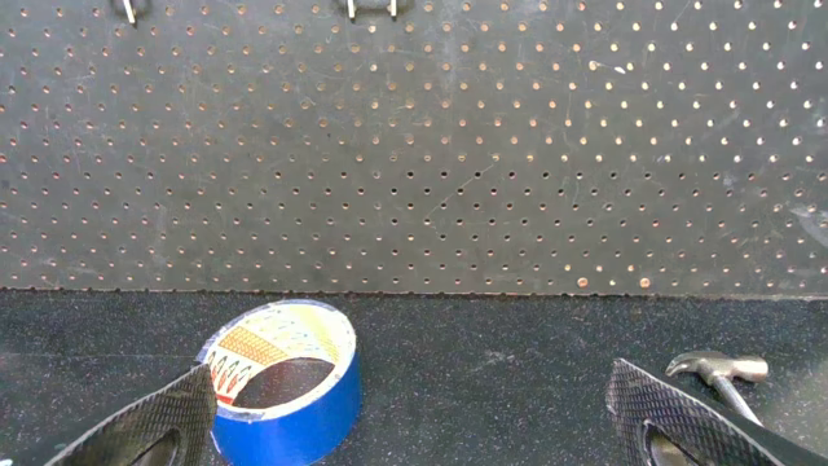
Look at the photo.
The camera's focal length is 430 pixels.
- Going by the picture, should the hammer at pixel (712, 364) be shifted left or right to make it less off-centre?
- left
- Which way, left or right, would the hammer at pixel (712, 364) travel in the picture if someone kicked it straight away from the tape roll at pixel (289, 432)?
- right
